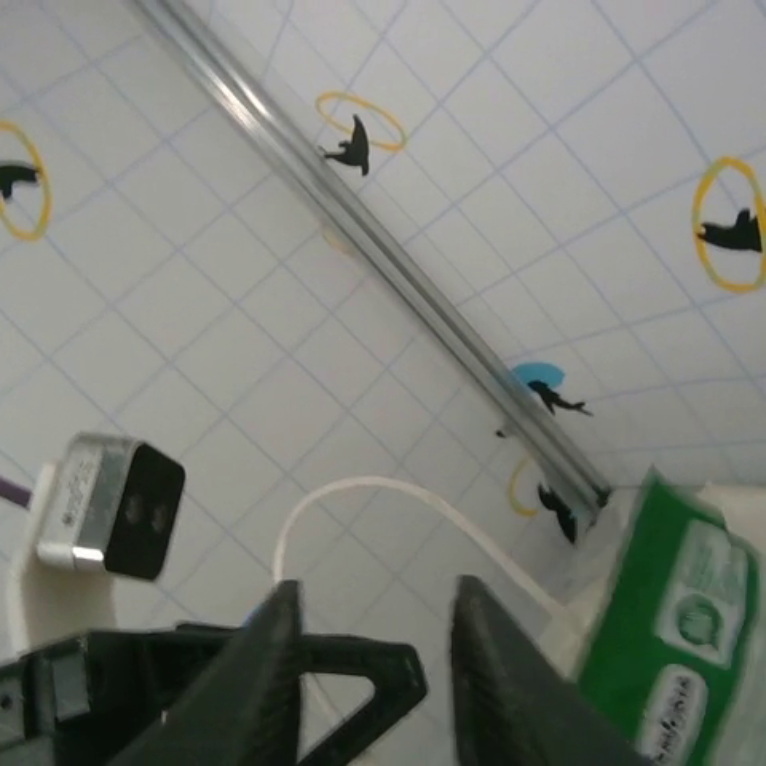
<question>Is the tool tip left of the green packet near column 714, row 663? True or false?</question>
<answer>True.</answer>
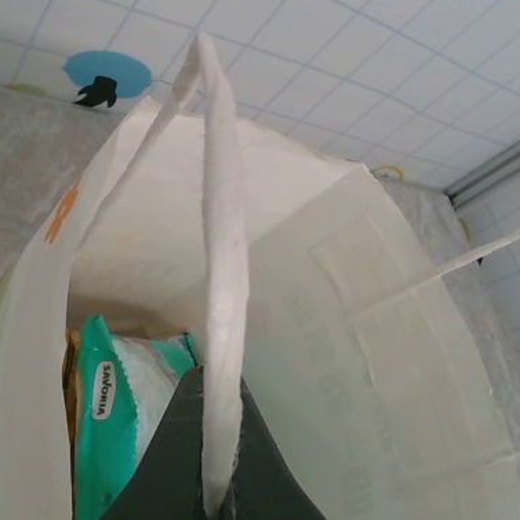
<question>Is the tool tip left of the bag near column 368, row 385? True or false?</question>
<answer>True.</answer>
